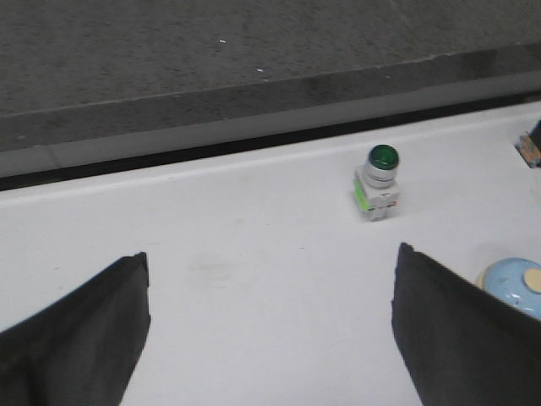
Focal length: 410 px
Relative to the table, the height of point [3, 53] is 0.095 m.
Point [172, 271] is 0.000 m above the table.
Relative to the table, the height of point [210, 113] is 0.069 m.
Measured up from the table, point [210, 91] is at 0.093 m.
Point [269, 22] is 0.095 m above the table.
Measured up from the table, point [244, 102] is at 0.076 m.
